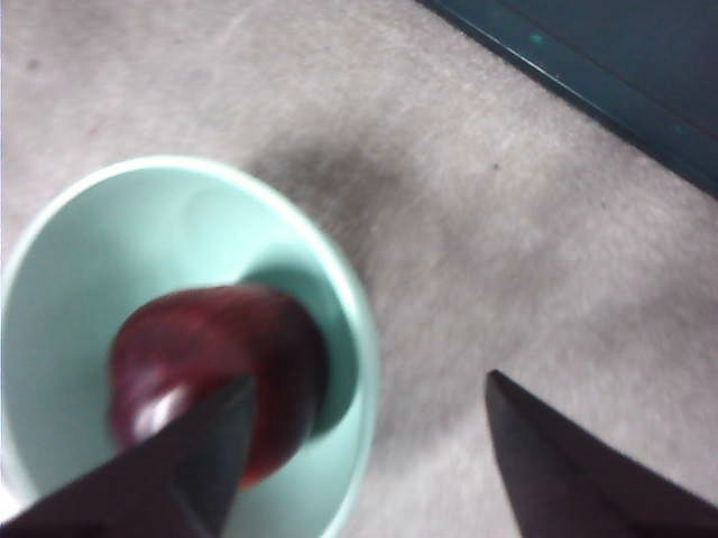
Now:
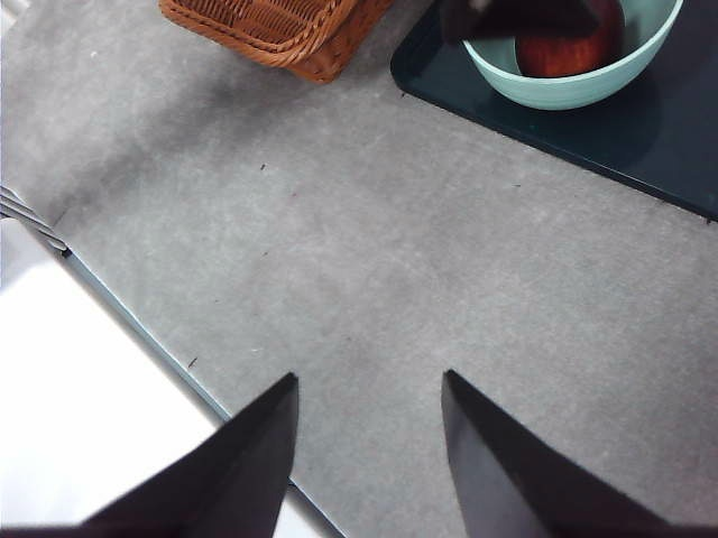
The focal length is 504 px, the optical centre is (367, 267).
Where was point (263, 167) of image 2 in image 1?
[33, 68]
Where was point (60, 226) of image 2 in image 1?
out of view
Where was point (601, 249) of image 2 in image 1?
[636, 322]
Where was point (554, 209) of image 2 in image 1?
[559, 227]
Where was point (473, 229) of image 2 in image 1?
[408, 249]
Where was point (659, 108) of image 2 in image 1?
out of view
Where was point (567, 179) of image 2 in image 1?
[591, 166]
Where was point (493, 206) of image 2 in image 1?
[445, 207]
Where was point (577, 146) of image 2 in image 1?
[623, 93]
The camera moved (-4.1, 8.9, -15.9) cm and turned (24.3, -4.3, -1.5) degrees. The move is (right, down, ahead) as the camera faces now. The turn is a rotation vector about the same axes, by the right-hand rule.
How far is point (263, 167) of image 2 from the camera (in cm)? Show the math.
In image 1: (33, 68)
Lens distortion: small
With the camera's turn undone = (33, 68) rotated by (-24.3, 4.3, 1.5) degrees = (108, 288)
Parallax in x = 108 − 263 = -155 px
Pixels from centre = 108 − 367 = -259 px
Depth = (focal length × move right − pixels from centre × move ahead) ÷ parallax = (504 × (-4.1) − (-259) × (-15.9)) ÷ (-155) = (-2066.4 − 4118.1) ÷ (-155) = -6184.5 ÷ (-155) = 39.9 cm
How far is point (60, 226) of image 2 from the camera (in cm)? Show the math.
In image 1: out of view, so can't triangulate
Estimated depth ≈ 45.9 cm
